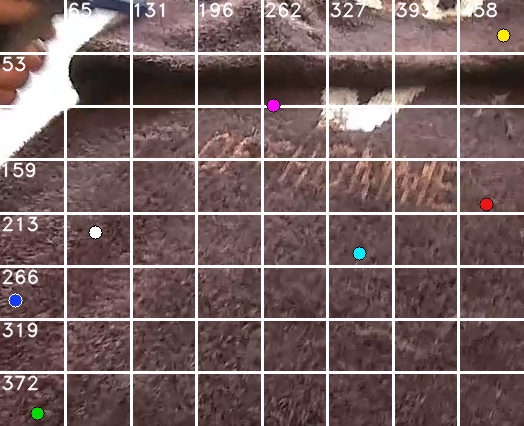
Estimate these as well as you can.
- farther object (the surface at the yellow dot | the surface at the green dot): The surface at the yellow dot
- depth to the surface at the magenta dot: 34.3 centimeters
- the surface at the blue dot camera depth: 27.1 centimeters
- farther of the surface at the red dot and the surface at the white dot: The surface at the white dot
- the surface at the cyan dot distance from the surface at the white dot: 14.0 centimeters
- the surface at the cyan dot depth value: 24.4 centimeters
